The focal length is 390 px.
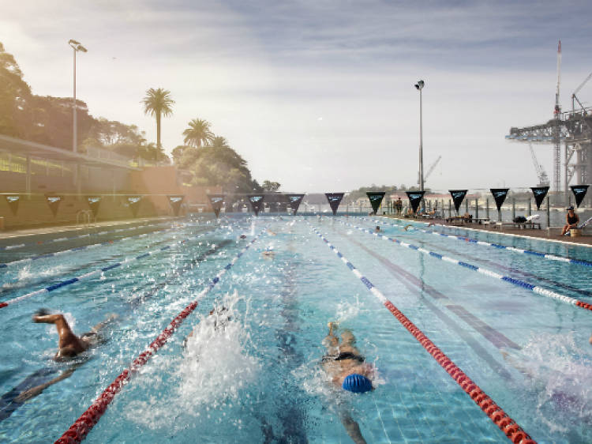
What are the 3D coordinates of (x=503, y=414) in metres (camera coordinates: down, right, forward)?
(1.42, 1.54, 2.91)

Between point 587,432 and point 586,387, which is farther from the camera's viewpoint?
point 586,387

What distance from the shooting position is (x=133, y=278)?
8.59 m

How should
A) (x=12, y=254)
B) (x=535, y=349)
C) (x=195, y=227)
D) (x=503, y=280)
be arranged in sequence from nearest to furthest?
(x=535, y=349) → (x=503, y=280) → (x=12, y=254) → (x=195, y=227)

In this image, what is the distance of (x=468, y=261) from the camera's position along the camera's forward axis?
1038cm

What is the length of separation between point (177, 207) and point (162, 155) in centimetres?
4054

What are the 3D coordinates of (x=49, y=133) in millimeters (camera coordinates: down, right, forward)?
(-10665, -29890, 47625)

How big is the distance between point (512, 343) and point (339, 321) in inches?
86.6

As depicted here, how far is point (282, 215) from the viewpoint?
141 ft

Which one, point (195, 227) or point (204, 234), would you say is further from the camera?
point (195, 227)

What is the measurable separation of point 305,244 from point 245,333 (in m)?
9.86

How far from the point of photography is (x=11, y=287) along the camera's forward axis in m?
7.61

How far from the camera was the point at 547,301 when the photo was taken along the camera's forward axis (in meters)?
6.45

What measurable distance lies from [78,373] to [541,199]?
1660 centimetres

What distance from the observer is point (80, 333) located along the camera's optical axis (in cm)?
509

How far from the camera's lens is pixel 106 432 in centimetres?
285

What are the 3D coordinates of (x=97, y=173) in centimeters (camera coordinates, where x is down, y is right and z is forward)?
(-405, -1654, 3275)

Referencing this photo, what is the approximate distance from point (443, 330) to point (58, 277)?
26.0ft

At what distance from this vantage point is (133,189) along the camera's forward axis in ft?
123

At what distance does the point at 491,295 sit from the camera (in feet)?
22.6

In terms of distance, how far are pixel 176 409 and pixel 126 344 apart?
1806 millimetres

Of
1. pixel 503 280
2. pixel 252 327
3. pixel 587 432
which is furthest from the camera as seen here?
pixel 503 280

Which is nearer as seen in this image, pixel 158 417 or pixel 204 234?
pixel 158 417
